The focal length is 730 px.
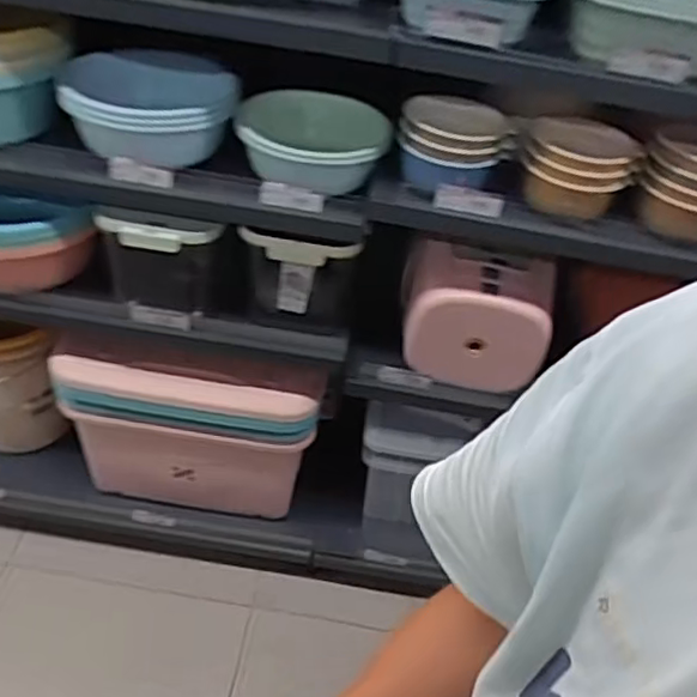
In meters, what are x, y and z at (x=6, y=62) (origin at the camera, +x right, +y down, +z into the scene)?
(-0.540, -0.451, 1.162)

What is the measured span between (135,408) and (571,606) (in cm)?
133.8

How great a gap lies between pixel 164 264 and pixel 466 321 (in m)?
0.62

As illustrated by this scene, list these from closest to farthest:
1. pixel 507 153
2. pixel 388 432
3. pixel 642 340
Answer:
pixel 642 340 < pixel 507 153 < pixel 388 432

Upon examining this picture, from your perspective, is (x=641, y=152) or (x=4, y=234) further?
(x=4, y=234)

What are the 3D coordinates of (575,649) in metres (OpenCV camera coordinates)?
(0.102, 0.136, 0.331)

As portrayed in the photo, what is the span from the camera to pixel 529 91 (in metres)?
1.10

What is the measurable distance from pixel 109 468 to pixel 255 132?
990 millimetres

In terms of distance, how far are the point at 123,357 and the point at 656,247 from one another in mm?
1036

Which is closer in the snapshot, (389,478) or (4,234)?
(4,234)

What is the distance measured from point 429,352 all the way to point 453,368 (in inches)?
2.64

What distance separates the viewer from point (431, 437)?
157.0 centimetres

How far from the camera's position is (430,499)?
19.17 inches

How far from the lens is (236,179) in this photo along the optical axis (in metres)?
1.21

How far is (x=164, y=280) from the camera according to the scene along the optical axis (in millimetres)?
1537

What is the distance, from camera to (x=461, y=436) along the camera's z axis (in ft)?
5.10

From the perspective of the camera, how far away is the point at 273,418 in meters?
1.53

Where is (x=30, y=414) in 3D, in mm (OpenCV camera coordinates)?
(-784, 164, 1812)

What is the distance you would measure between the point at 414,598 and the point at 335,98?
1251 millimetres

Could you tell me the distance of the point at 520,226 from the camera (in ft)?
3.84

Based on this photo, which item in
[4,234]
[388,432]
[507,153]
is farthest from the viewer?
[388,432]

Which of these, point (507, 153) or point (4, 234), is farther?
point (4, 234)

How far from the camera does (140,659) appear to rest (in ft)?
5.54
